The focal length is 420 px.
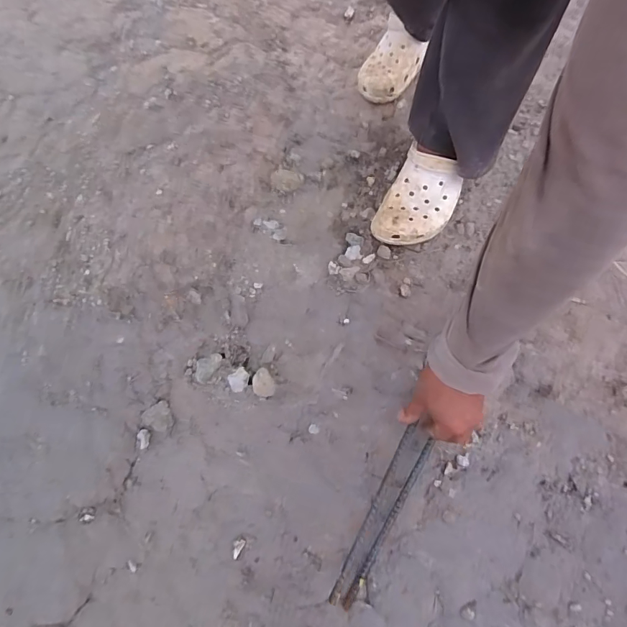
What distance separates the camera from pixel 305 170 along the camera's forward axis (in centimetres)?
79.5

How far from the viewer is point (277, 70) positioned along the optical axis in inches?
35.53

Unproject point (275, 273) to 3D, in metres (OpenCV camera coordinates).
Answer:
(-0.066, -0.069, 0.719)

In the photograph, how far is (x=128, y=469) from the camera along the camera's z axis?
1.936ft

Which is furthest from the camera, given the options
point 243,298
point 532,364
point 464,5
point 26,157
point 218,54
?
point 218,54

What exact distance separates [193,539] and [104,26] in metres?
1.059

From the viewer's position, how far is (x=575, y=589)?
0.495 metres

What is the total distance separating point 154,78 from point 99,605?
0.905 m

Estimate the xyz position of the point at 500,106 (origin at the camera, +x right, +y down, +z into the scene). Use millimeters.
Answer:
(247, -273, 549)

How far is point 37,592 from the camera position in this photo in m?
0.512

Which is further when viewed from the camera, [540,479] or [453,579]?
[540,479]

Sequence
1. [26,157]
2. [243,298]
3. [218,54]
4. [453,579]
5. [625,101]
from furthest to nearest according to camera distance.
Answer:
[218,54] > [26,157] > [243,298] > [453,579] > [625,101]

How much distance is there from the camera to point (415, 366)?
615mm

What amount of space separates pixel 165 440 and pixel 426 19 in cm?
79.5

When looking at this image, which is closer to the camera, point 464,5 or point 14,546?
point 464,5

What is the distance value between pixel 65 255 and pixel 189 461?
409 millimetres

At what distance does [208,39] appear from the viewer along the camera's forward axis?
900mm

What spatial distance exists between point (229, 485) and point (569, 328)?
0.551 m

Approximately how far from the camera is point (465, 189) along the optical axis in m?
0.727

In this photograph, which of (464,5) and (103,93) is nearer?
(464,5)

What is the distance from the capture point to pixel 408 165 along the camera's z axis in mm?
687

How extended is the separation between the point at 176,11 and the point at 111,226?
542 millimetres

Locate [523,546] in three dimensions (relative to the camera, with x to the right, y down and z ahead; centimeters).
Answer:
(26.1, 29.0, 51.6)
